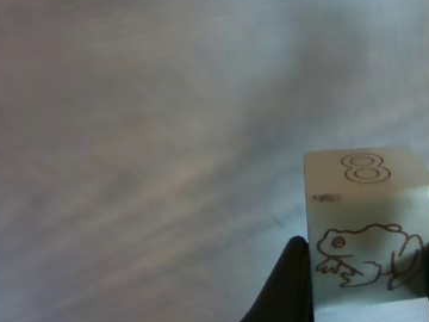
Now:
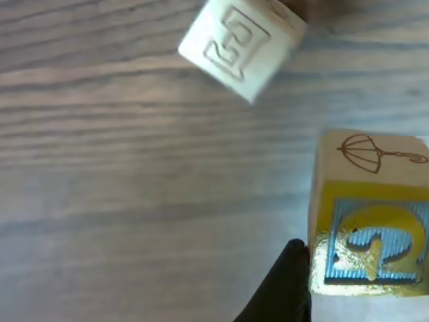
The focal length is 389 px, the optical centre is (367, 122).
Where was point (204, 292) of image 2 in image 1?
[153, 110]
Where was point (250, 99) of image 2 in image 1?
out of view
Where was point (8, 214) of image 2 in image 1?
out of view
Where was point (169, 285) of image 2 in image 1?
[114, 104]
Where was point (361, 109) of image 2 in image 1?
out of view
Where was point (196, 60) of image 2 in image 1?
out of view
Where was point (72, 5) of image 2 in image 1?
out of view
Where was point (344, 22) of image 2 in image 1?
out of view
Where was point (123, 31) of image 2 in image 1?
out of view
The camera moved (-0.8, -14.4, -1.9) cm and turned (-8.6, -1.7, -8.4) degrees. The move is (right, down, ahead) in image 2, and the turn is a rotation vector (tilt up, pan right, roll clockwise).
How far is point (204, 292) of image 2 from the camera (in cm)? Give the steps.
In image 1: (153, 110)
Lens distortion: small
With the camera's turn undone = (153, 110) rotated by (8.6, 1.7, 8.4) degrees = (172, 21)
Shift in y = 21 - 292 = -271 px
Pixels from centre = 21 - 122 = -101 px
Depth = (focal length × move down - pixels from centre × move ahead) / shift = (389 × (-14.4) - (-101) × (-1.9)) / (-271) = (-5601.6 - 191.9) / (-271) = -5793.5 / (-271) = 21.4 cm
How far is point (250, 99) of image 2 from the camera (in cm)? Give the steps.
In image 1: out of view, so can't triangulate
Estimated depth ≈ 13.5 cm
